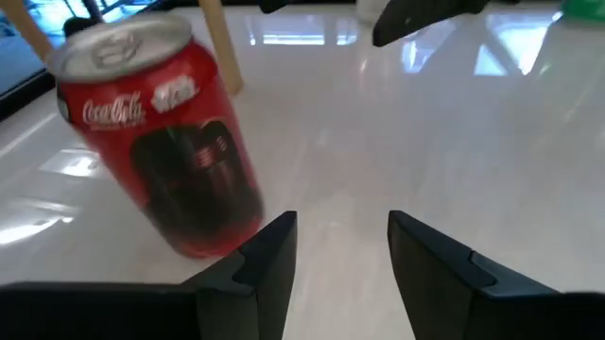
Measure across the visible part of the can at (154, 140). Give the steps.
Actual size ≈ 5.9 cm
Edges: (111, 171), (225, 92)
Apparent size = sqrt((225 - 111)^2 + (171 - 92)^2) = 139 px
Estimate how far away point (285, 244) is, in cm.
8.2
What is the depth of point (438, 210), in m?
0.194
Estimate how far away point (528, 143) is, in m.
0.226
